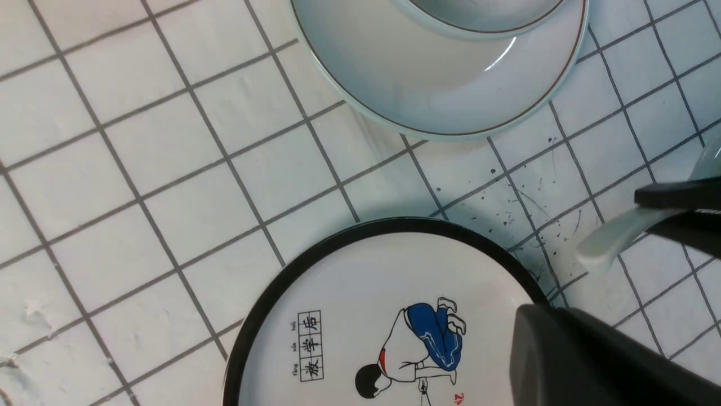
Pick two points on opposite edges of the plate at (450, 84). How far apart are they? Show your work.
Physical span: about 14.5 cm
Edges: (320, 69), (569, 69)
Apparent span = 569 - 320 = 249 px
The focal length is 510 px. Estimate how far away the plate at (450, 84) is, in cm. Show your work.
Depth = focal length * physical span / apparent span = 510 * 14.5 / 249 = 29.7 cm
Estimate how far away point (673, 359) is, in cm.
34.0
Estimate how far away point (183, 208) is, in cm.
26.2
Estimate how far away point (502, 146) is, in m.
0.308
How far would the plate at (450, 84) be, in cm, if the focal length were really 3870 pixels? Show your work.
Depth = focal length * physical span / apparent span = 3870 * 14.5 / 249 = 225.4 cm
